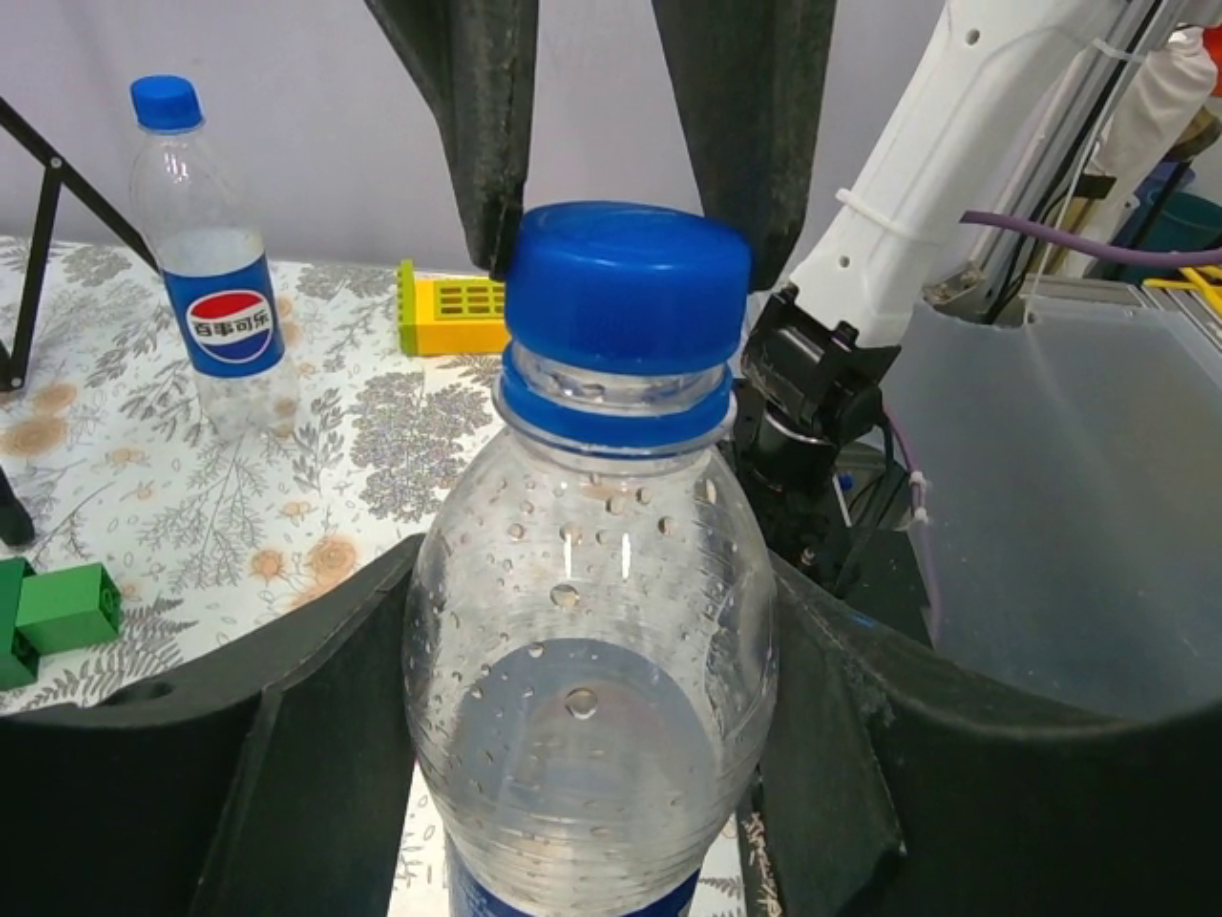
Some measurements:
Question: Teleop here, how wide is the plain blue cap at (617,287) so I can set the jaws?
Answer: To fit around the plain blue cap at (617,287), the fingers should spread 1.1 inches.

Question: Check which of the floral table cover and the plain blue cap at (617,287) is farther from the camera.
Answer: As for the floral table cover and the plain blue cap at (617,287), the farther away is the floral table cover.

